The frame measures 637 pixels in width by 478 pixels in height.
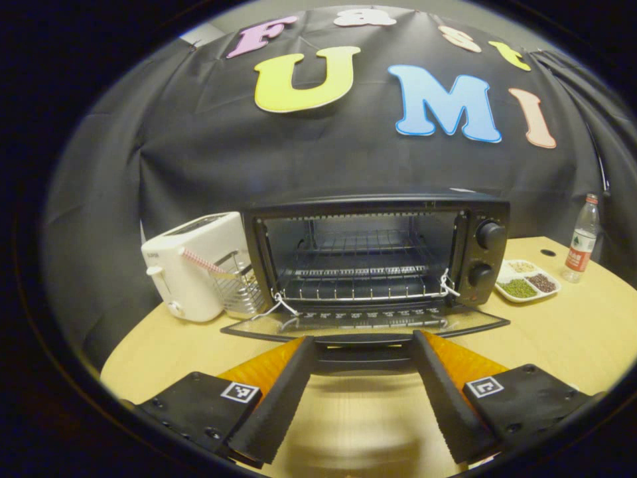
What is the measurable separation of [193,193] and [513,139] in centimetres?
113.6

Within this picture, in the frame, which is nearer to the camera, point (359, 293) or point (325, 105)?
point (359, 293)

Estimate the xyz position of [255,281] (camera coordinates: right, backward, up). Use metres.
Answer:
(-0.112, -0.350, -0.082)

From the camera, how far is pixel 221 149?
584mm

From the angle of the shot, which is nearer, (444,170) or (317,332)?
(317,332)

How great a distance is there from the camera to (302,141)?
0.552 m

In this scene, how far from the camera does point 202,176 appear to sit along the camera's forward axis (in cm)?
61.9

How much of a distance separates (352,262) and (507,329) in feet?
1.071

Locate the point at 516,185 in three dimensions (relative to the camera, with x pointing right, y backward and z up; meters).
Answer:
(0.646, -0.454, 0.216)

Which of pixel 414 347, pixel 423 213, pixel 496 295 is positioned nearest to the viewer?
pixel 414 347

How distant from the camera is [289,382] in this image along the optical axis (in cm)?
8.6

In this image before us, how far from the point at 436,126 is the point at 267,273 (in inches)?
24.46

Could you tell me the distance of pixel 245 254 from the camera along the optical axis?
0.428 metres

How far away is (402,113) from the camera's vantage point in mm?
480

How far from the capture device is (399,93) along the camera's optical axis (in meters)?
0.458

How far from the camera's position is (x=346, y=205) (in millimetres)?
239

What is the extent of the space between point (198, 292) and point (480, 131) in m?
0.869

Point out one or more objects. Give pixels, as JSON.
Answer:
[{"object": "black electric oven", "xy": [376, 255]}, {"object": "wooden table", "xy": [569, 338]}, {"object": "wire rack", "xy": [360, 282]}]
